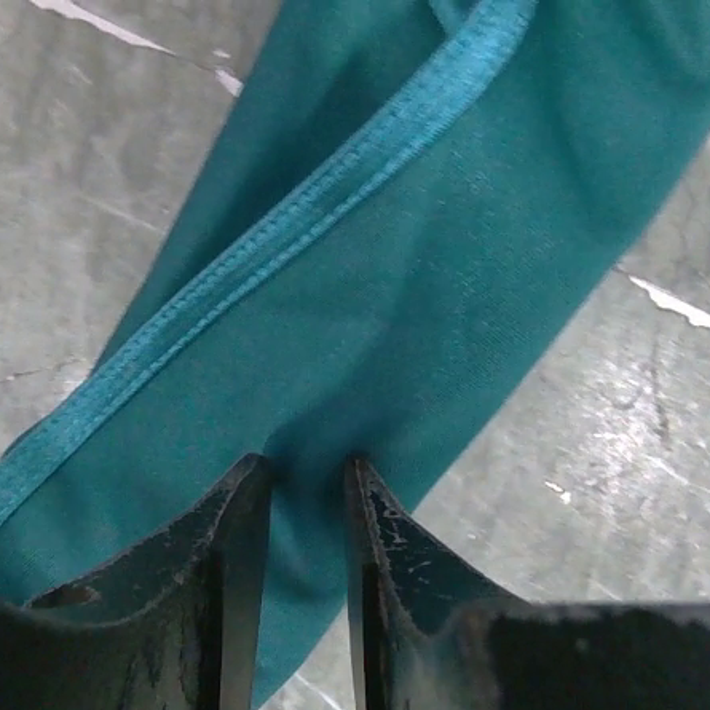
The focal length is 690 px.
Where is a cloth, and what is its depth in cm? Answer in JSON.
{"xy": [460, 142], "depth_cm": 13.9}
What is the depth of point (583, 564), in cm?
16.5
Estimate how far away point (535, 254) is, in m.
0.145
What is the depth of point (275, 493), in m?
0.163
